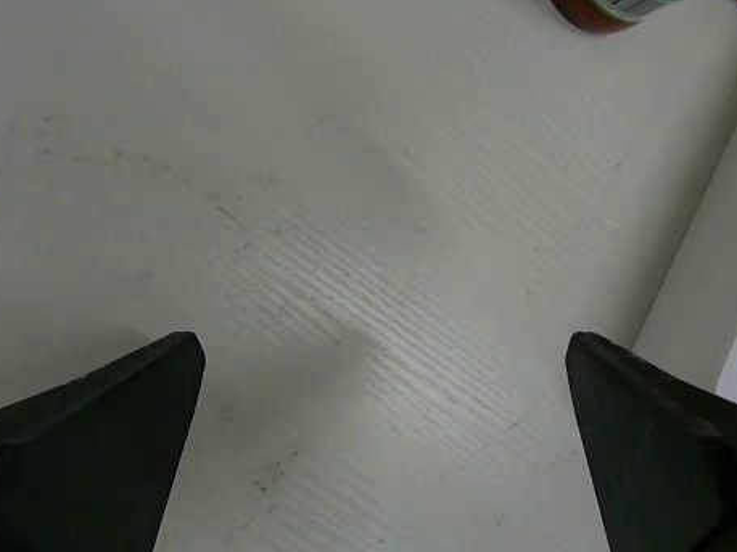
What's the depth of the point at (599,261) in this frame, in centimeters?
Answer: Roughly 23.7 cm.
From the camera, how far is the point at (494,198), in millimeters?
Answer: Roughly 218 mm.
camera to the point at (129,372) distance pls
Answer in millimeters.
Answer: Roughly 118 mm.
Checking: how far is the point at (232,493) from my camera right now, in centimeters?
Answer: Roughly 17.6 cm.
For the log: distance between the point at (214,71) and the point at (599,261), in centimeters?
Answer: Roughly 15.3 cm.
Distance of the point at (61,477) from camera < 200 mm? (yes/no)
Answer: Yes.
